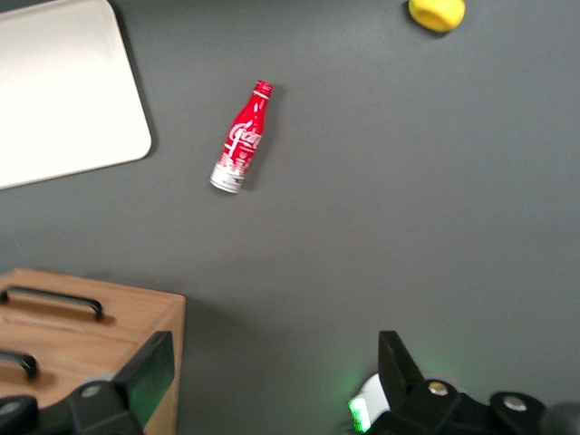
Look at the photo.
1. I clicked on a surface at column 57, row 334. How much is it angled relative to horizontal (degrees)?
89
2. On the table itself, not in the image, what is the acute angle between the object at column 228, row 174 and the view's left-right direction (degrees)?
65
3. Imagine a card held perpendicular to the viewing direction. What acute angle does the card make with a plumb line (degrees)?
76
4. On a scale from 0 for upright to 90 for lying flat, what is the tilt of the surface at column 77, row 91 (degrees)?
90
